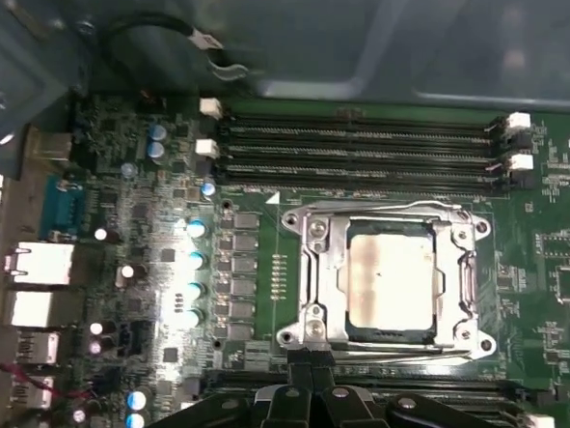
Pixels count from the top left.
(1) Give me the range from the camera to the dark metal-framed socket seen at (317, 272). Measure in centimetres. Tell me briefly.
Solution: Somewhere near 18.1 cm.
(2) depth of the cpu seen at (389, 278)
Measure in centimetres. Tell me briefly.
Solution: Depth: 17.8 cm.
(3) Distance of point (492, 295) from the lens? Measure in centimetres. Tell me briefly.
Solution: It's about 18.5 cm away.
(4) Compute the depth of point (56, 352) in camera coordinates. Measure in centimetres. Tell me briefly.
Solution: 16.4 cm from the camera.
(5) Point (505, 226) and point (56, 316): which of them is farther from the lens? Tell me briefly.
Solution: The farther one is point (505, 226).
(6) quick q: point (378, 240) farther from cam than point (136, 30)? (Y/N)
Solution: Y
